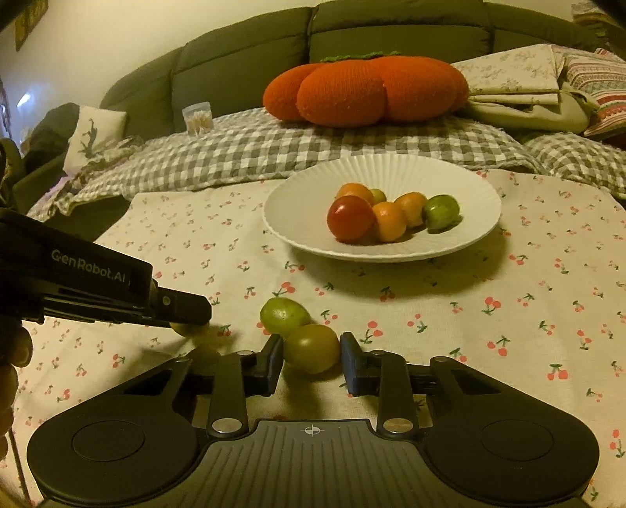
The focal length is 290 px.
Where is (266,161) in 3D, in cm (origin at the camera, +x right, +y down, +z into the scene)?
(-7.0, -16.0, 40.6)

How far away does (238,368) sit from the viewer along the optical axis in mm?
84

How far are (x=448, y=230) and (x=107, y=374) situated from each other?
0.975 feet

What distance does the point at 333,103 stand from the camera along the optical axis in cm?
34.7

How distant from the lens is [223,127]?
57.6 centimetres

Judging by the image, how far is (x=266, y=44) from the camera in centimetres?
76.1

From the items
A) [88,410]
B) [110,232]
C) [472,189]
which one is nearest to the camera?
[88,410]

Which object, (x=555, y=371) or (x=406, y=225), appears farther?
(x=406, y=225)

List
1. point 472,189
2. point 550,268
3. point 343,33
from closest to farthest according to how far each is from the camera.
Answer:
point 550,268, point 472,189, point 343,33

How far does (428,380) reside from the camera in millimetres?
83

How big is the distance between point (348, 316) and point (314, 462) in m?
0.147

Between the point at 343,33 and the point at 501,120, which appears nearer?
the point at 501,120

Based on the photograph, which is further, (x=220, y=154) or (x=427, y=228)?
(x=220, y=154)

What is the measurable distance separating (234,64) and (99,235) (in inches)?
28.24

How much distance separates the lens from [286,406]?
14.5 cm

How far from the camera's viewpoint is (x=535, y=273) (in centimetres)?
18.5

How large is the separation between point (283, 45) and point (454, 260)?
93.6 cm

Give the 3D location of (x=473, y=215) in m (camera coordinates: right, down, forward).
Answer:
(0.133, -0.046, 0.214)

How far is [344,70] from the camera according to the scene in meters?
0.344

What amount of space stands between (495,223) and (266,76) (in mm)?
907

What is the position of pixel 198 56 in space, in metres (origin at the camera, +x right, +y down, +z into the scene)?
(-0.450, -0.834, 0.847)

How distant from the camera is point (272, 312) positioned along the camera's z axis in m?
0.178

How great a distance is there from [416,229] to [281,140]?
0.890 ft
